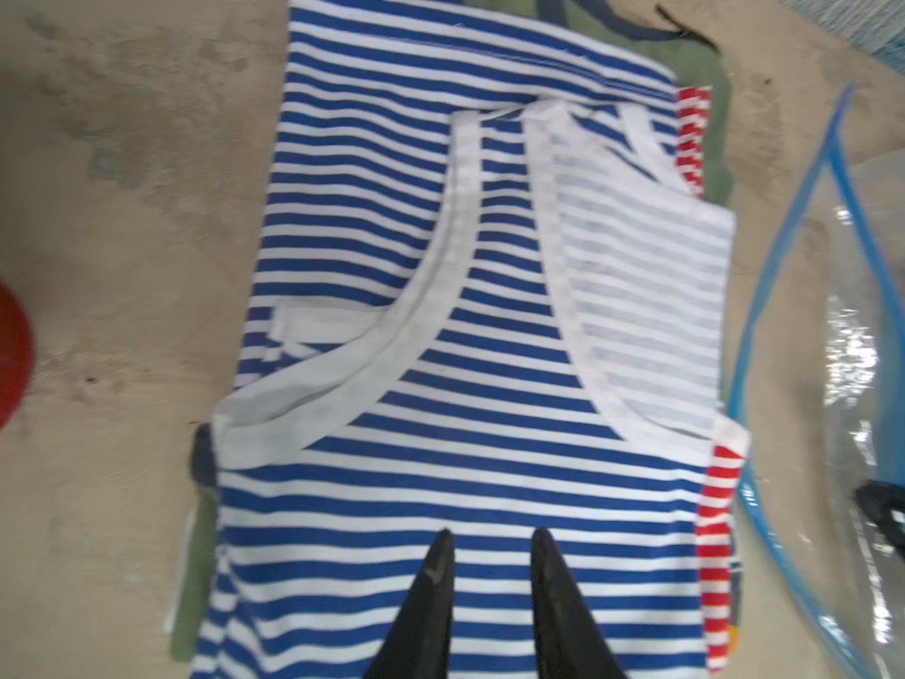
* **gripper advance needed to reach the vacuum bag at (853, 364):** 0.17 m.
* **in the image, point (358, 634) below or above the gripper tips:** Below.
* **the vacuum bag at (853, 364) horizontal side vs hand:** Right.
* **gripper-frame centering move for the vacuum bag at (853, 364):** 0.26 m to the right / 0.06 m down.
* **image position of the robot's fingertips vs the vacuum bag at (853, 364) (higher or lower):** Lower.
